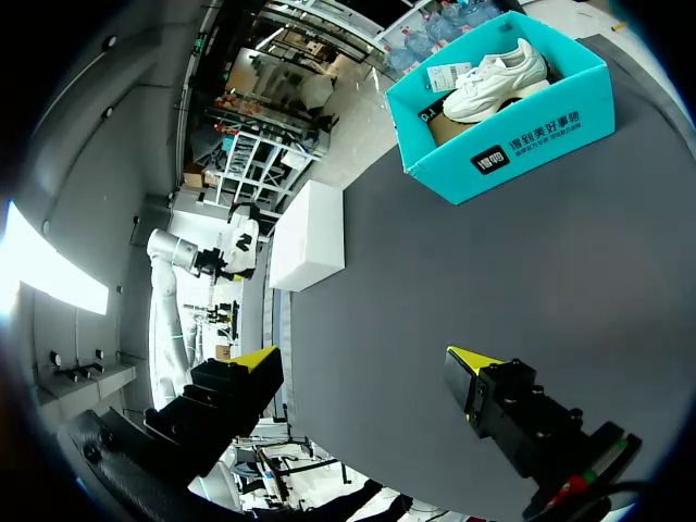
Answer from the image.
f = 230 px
For this image, determine the depth of the spot at (387, 120). Use m. Round it.
Answer:
2.0 metres
What distance separates the spot at (258, 189) from the camera? Use m. Round it.
Answer:
4.0 metres
Which of the spot at (312, 135) and the spot at (209, 308) is the camera farther from?
Answer:
the spot at (312, 135)
Which of the spot at (502, 124) or the spot at (297, 97) is the shorter distance from the camera?
Answer:
the spot at (502, 124)
For this image, determine the depth of the spot at (351, 186). Use m. Round it.
Answer:
0.8 metres
